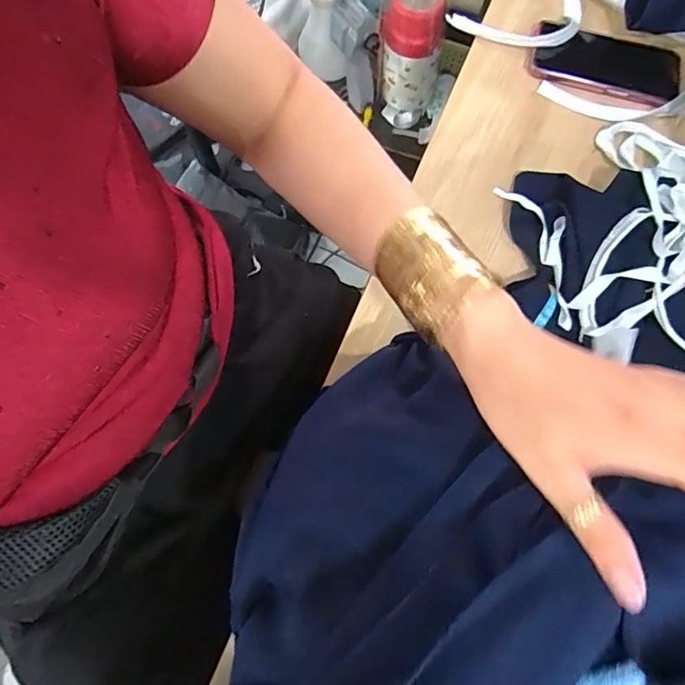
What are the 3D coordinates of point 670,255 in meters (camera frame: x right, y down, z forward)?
(0.289, -0.077, 0.423)

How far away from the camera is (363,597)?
303mm

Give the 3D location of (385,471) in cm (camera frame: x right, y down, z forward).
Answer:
(2.9, 8.2, 32.7)

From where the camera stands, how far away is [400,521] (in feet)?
1.03

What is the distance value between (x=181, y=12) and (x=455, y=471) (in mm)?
276

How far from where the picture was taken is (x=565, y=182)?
1.525ft

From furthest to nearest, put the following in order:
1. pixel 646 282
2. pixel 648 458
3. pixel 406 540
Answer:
1. pixel 646 282
2. pixel 406 540
3. pixel 648 458

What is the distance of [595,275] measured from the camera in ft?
1.42

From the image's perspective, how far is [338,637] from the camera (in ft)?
0.99

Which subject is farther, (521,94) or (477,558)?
(521,94)

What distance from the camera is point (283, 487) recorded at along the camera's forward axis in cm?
37.2

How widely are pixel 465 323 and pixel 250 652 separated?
0.861 feet

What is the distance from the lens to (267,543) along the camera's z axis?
1.199 feet

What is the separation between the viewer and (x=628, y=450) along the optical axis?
0.20m

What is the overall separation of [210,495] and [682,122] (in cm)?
60.4

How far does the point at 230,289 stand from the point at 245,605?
9.16 inches

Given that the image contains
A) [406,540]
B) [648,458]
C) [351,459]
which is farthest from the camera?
[351,459]

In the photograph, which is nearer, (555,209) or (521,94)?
(555,209)

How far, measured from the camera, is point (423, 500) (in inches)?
12.16

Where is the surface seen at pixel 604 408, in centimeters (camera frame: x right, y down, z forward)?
(11.0, 2.7, 20.7)

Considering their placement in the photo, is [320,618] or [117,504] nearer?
[320,618]

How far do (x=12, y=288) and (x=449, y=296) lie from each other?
189mm

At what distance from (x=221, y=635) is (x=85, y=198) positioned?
1.320 feet
